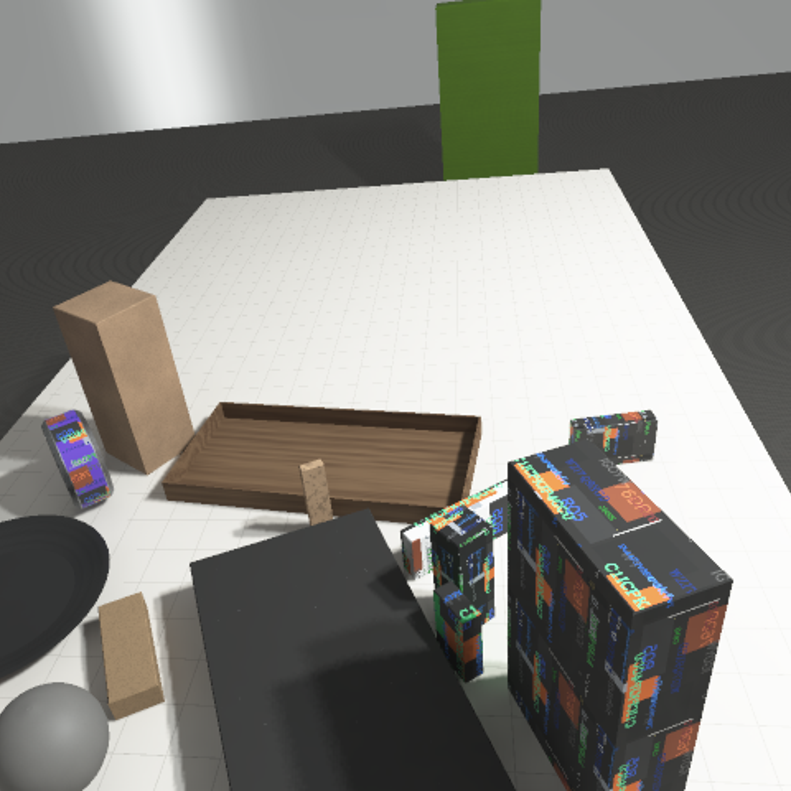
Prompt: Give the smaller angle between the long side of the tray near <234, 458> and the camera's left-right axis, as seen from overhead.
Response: About 12 deg.

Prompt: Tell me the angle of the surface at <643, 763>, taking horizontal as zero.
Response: About 90 deg.

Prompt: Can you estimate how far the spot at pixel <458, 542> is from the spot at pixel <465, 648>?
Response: About 65 mm.

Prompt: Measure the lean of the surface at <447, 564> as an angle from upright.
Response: About 0 deg.

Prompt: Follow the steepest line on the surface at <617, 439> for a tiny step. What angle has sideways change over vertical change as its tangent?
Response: About 0 deg.

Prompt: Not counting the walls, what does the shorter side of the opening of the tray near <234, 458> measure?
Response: About 124 mm.

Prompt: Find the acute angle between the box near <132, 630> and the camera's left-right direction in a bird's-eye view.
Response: About 67 deg.

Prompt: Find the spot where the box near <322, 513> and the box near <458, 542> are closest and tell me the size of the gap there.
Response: About 122 mm.

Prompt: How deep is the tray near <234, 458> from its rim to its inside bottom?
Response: About 19 mm.

